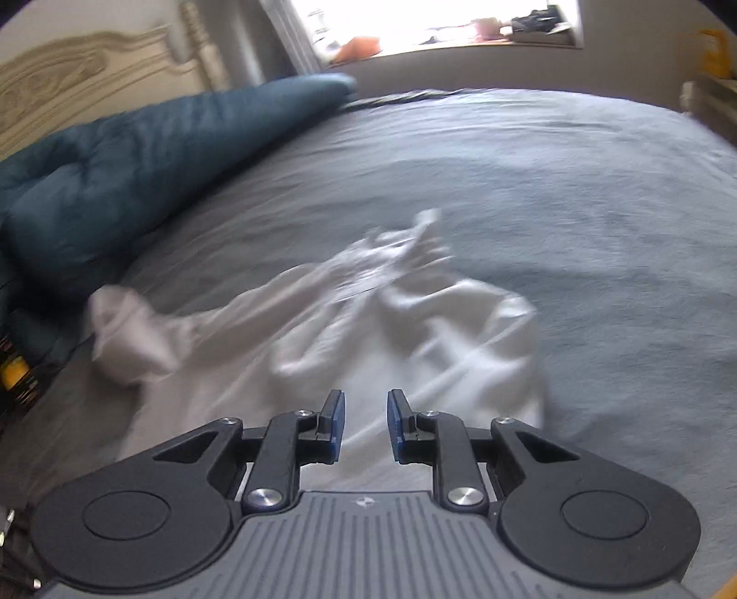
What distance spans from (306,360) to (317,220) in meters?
0.265

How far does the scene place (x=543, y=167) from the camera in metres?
0.449

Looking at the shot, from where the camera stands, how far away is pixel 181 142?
64.6 centimetres

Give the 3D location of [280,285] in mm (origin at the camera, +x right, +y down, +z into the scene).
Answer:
(-103, -37, 382)

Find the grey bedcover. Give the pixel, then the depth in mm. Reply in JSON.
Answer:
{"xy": [575, 194], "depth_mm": 383}

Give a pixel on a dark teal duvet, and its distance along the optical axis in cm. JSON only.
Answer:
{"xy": [137, 156], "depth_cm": 58.4}

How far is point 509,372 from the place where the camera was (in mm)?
230

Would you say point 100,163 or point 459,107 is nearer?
point 100,163

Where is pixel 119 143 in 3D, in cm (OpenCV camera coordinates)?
(-59.2, -41.1, 57.0)

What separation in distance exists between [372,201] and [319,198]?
10.6cm

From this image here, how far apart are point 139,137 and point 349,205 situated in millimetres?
587

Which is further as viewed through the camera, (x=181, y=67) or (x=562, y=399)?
(x=181, y=67)

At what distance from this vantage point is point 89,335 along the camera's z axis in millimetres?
476

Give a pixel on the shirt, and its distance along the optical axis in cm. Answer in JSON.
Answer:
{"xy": [414, 322], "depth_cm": 29.0}

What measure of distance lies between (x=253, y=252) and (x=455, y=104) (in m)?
0.694

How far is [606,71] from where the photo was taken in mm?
942

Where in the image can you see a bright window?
(438, 23)

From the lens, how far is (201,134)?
2.213 feet

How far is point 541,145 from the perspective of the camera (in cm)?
50.3

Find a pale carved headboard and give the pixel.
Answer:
[92, 74]

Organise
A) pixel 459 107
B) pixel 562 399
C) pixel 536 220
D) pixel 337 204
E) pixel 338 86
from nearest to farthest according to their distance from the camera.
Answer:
pixel 562 399
pixel 536 220
pixel 337 204
pixel 459 107
pixel 338 86

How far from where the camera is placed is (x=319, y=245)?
1.444 feet
